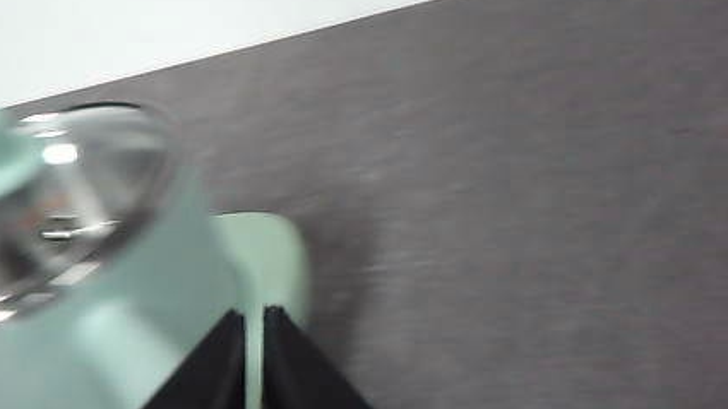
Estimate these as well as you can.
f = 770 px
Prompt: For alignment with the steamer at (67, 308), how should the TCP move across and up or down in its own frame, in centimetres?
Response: Left 6.9 centimetres, then down 8.7 centimetres.

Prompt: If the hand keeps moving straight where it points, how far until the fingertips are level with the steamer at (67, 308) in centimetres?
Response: About 14.3 centimetres.

